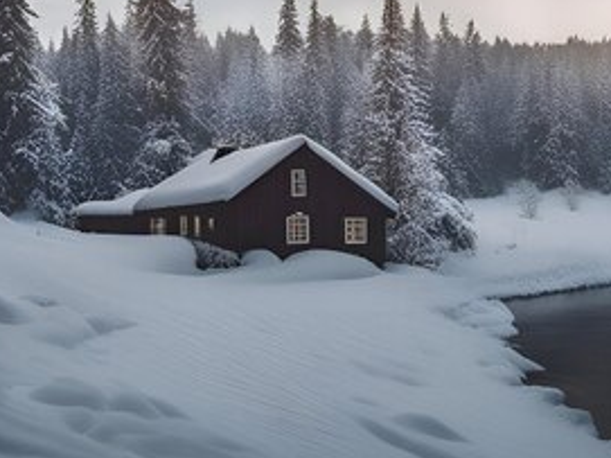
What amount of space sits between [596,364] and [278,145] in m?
19.3

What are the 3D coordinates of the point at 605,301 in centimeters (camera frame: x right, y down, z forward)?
(1561, 371, 3669)

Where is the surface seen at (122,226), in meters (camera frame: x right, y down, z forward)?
(-10.44, -0.23, 42.61)

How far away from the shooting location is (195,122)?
177ft

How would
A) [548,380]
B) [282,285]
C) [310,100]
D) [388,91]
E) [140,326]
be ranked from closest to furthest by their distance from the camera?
[140,326]
[548,380]
[282,285]
[388,91]
[310,100]

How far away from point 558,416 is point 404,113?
2837 cm

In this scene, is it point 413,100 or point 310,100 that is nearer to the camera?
point 413,100

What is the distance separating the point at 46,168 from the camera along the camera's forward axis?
1643 inches

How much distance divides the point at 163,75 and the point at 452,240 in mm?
21002

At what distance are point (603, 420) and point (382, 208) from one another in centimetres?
2253

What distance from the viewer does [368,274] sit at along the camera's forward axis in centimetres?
3458

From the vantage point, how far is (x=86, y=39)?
7647cm

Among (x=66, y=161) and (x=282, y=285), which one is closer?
(x=282, y=285)

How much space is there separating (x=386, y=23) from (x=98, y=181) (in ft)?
97.8

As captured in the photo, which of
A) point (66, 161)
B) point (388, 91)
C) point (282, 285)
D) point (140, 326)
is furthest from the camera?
point (66, 161)

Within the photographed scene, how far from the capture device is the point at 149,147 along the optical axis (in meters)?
46.1

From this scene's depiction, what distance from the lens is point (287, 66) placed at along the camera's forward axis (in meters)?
75.8

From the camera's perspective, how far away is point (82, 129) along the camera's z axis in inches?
2507

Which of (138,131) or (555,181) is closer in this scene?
(138,131)

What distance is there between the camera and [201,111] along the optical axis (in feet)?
242

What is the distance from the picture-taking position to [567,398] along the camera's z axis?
17002 mm

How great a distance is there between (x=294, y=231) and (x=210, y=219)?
4062 mm

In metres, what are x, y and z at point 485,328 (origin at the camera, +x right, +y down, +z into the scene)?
(6.39, 3.46, 25.25)
